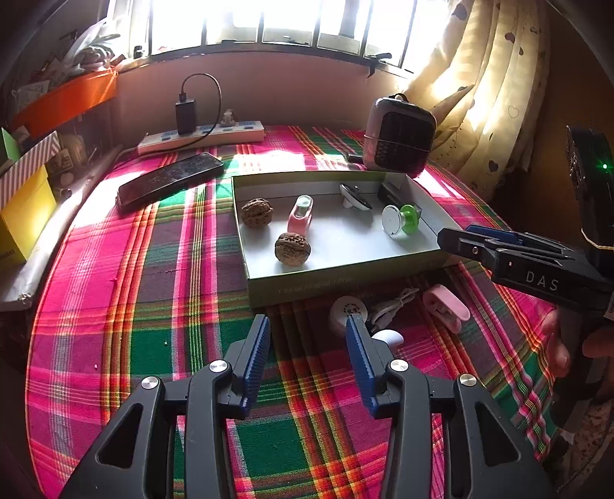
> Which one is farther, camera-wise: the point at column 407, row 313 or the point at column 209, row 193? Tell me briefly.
the point at column 209, row 193
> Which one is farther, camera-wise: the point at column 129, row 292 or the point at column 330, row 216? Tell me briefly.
the point at column 330, row 216
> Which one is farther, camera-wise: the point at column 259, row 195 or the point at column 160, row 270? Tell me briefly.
the point at column 259, row 195
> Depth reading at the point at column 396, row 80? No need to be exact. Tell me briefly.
The camera is 0.51 metres from the point at column 396, row 80.
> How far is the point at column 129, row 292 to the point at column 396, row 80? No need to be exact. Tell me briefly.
Around 0.78 metres.
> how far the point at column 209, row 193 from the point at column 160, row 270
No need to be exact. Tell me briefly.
Somewhere around 0.13 metres.
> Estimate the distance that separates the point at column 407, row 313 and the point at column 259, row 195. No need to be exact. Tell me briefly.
I get 0.20 metres.
